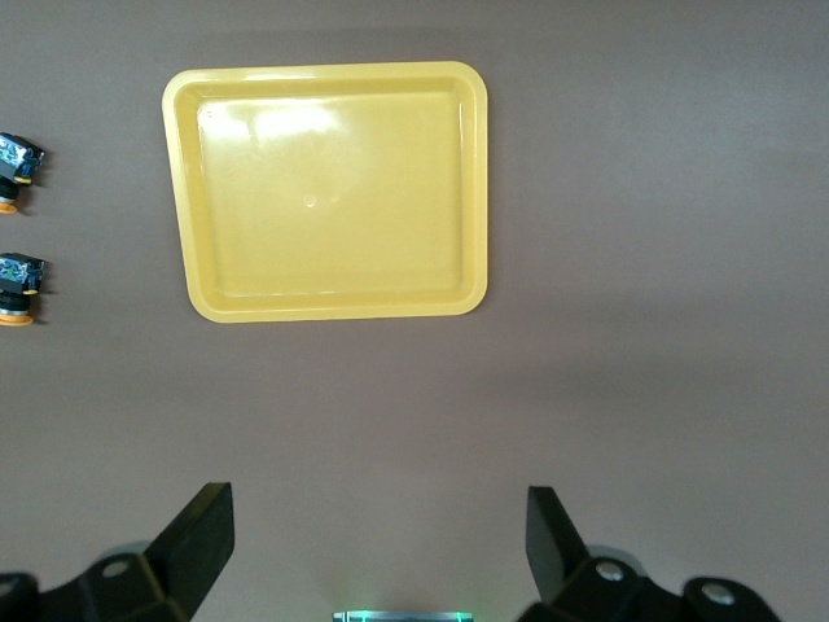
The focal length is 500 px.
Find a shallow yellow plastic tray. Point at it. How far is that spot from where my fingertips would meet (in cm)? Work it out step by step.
Where the fingertips would meet: at (384, 495), depth ≈ 16.4 cm
Shallow yellow plastic tray: at (329, 184), depth ≈ 55.8 cm
Forward = object depth - fingertip depth = 55.8 - 16.4 = 39.4 cm
Right of the fingertips ≈ -8.7 cm
Down from the fingertips ≈ -20.3 cm
Straight-line distance = √(forward² + right² + down²) = √(39.4² + (-8.7)² + (-20.3)²) = 45.2 cm
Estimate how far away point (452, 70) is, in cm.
50.9
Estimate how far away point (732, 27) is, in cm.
52.4
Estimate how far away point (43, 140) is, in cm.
54.3
